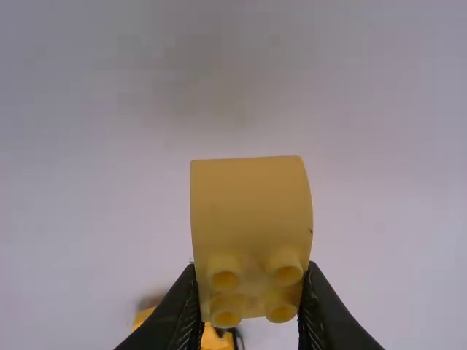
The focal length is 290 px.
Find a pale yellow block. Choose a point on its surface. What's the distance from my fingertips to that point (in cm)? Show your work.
Where the fingertips would meet: at (241, 281), depth ≈ 9.5 cm
Pale yellow block: at (250, 203), depth ≈ 8.0 cm
Forward = object depth − fingertip depth = 8.0 − 9.5 = -1.5 cm
Right of the fingertips ≈ 0.3 cm
Down from the fingertips ≈ -2.7 cm
Distance = √(forward² + right² + down²) = √((-1.5)² + 0.3² + (-2.7)²) = 3.1 cm
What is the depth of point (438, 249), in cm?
21.5
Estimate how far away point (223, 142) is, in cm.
14.9
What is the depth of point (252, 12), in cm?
12.0
